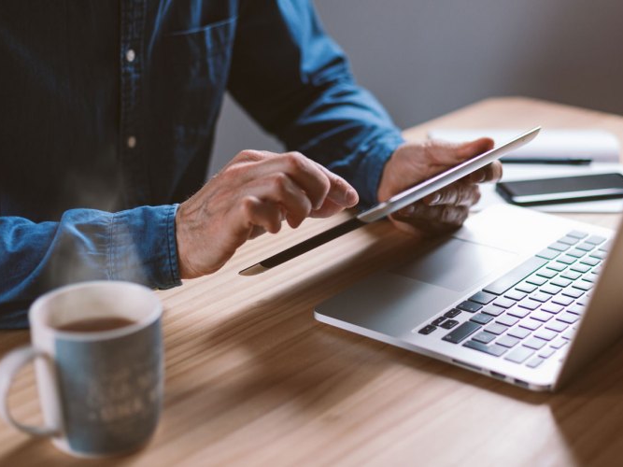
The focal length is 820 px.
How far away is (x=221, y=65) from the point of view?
1.29 metres

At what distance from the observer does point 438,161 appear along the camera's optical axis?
1.03 m

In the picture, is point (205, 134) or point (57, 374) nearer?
point (57, 374)

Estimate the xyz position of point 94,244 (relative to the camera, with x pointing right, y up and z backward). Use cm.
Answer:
(-21, -1, -82)

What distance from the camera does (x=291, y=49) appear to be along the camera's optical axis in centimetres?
135

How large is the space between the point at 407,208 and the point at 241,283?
227mm

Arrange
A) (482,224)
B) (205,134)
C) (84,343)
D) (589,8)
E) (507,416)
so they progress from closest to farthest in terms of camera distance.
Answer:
1. (84,343)
2. (507,416)
3. (482,224)
4. (205,134)
5. (589,8)

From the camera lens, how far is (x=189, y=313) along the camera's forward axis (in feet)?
2.72

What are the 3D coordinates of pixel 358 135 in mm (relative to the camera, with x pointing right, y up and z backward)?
(71, 148, -1240)

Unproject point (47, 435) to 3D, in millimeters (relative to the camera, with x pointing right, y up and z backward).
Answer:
(-183, -140, -577)

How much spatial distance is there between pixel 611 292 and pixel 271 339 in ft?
1.02

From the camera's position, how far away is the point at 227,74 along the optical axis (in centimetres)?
133

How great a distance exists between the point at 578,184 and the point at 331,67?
0.47m

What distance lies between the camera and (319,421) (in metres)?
0.65

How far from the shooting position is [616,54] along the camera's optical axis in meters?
2.14

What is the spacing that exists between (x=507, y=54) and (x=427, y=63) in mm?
239

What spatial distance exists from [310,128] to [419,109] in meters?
1.27

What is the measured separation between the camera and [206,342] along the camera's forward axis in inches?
30.5

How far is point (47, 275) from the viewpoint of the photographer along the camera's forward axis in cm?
81

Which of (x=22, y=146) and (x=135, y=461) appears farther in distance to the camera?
(x=22, y=146)

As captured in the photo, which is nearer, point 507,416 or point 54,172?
point 507,416

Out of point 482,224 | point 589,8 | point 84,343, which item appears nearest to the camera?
point 84,343

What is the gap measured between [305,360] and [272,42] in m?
0.75
